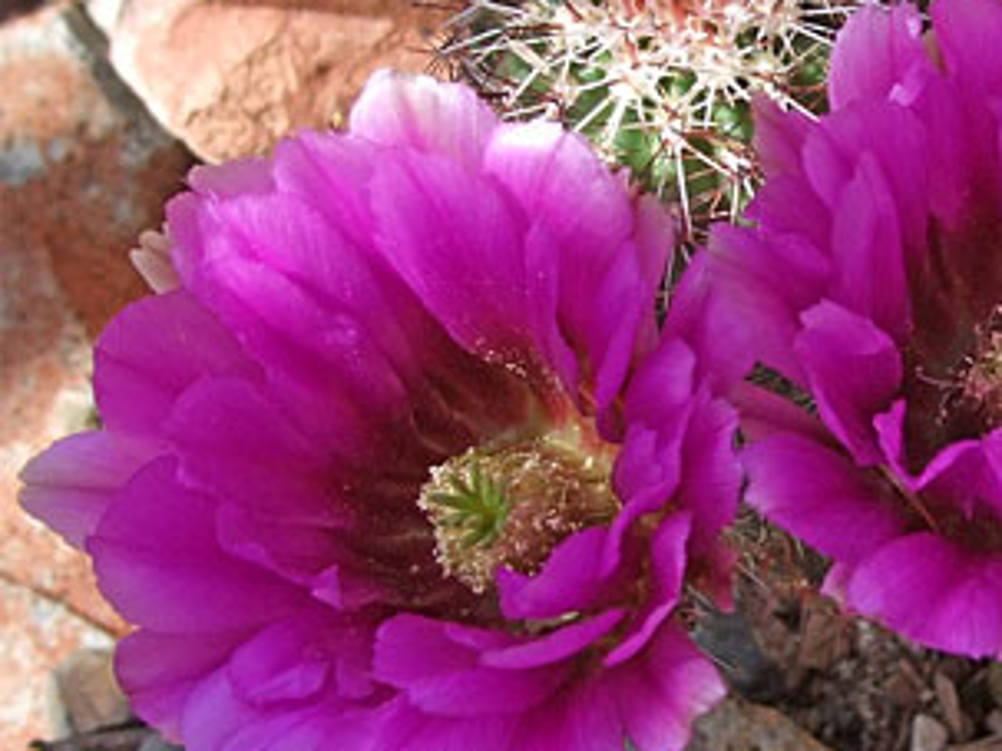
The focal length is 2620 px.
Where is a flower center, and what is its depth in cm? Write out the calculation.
Position in the image: (517, 501)
Edges: (438, 540), (613, 458)
Span in pixels = sqrt((613 - 438)**2 + (540 - 458)**2) = 193 px
True span ~ 2.1 cm
Distance = focal length * true span / span in pixels = 2620 * 2.1 / 193 = 28.5 cm
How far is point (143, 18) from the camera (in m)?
0.430
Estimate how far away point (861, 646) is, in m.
0.380
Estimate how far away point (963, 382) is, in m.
0.281
